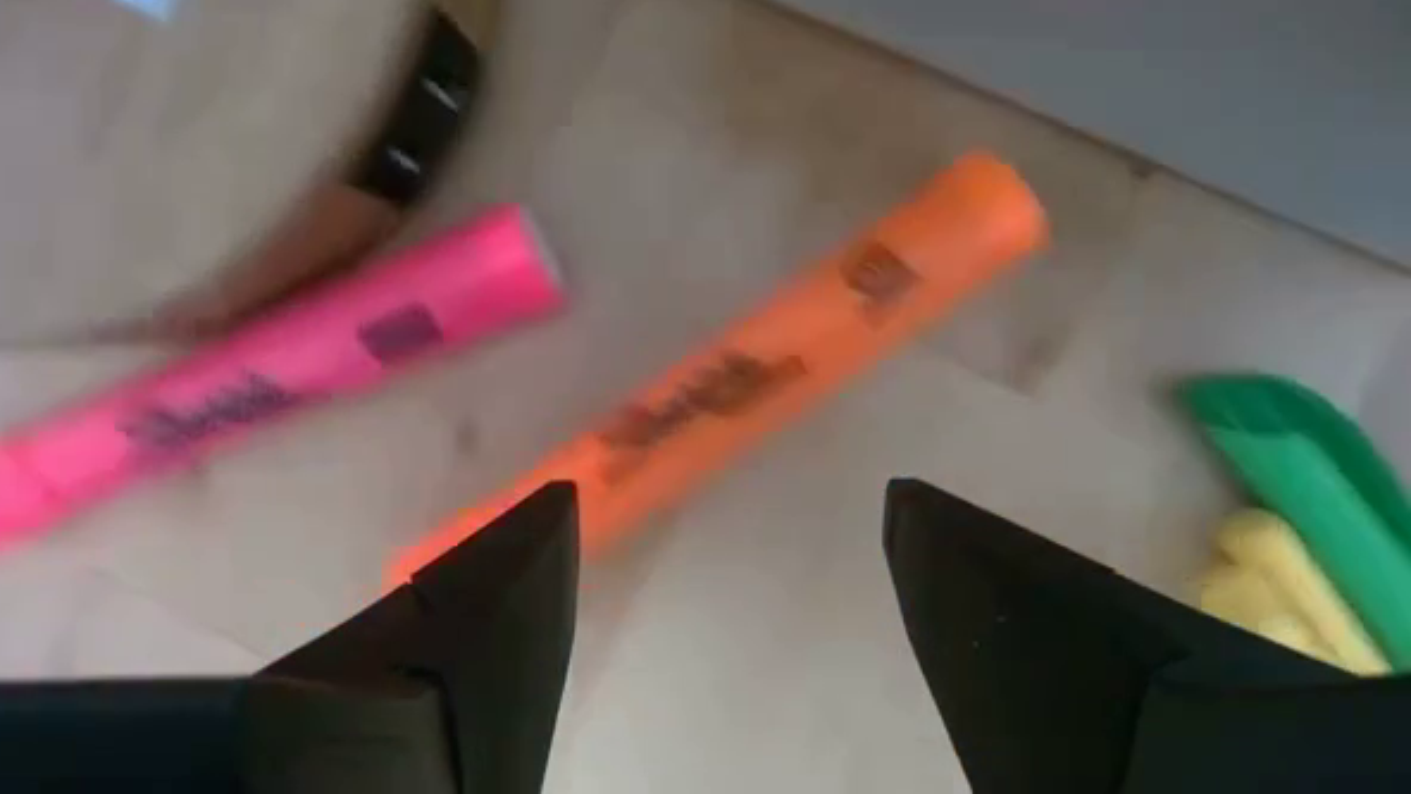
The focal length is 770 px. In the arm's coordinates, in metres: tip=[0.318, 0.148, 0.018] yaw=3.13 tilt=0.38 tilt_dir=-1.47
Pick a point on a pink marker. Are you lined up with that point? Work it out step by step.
Pink marker: pixel (230, 413)
Spot straight below the gripper: (720, 487)
Offset right in the image ≈ -0.082 m
Offset up in the image ≈ 0.013 m
Image right, in the arm's axes = (cos(yaw), sin(yaw)) = (cos(3.13), sin(3.13)) = (-1.000, 0.012)
Image up, in the arm's axes = (-sin(yaw), cos(yaw)) = (-0.012, -1.000)
Move = offset right × image right + offset up × image up = -0.082 × (-1.000, 0.012) + 0.013 × (-0.012, -1.000) = (0.082, -0.014) m
New position = tip + move = (0.318, 0.148) + (0.082, -0.014) = (0.400, 0.134) m
Distance to move = √(0.082² + (-0.014)²) = 0.083 m
Lined up (within 0.02 m)? 0.083 ≥ 0.02, so no
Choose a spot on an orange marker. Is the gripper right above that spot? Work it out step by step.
Orange marker: pixel (720, 389)
Spot straight below the gripper: (720, 487)
Offset right in the image ≈ 0.000 m
Offset up in the image ≈ 0.016 m
Image right, in the arm's axes = (cos(yaw), sin(yaw)) = (cos(3.13), sin(3.13)) = (-1.000, 0.012)
Image up, in the arm's axes = (-sin(yaw), cos(yaw)) = (-0.012, -1.000)
Move = offset right × image right + offset up × image up = 0.000 × (-1.000, 0.012) + 0.016 × (-0.012, -1.000) = (0.000, -0.016) m
New position = tip + move = (0.318, 0.148) + (0.000, -0.016) = (0.318, 0.132) m
Distance to move = √(0.000² + (-0.016)²) = 0.016 m
Lined up (within 0.02 m)? 0.016 < 0.02, so yes
